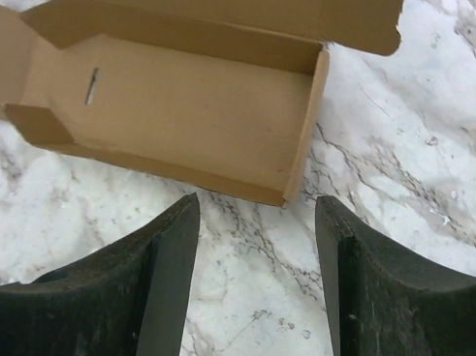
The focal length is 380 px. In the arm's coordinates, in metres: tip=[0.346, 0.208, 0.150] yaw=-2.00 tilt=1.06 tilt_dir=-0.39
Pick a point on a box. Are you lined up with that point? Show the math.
Box: pixel (176, 66)
Going straight down, the gripper lands at: (273, 213)
Error right in the picture ≈ -0.072 m
Error up in the picture ≈ 0.112 m
Picture right, in the arm's axes = (cos(yaw), sin(yaw)) = (cos(-2.00), sin(-2.00)) = (-0.416, -0.909)
Picture up, in the arm's axes = (-sin(yaw), cos(yaw)) = (0.909, -0.416)
Move = error right · picture right + error up · picture up = -0.072 · (-0.416, -0.909) + 0.112 · (0.909, -0.416) = (0.132, 0.019) m
Target = tip + move = (0.346, 0.208) + (0.132, 0.019) = (0.478, 0.227) m
Length of the move = √(0.132² + 0.019²) = 0.133 m
Lined up (within 0.02 m)? 0.133 ≥ 0.02, so no
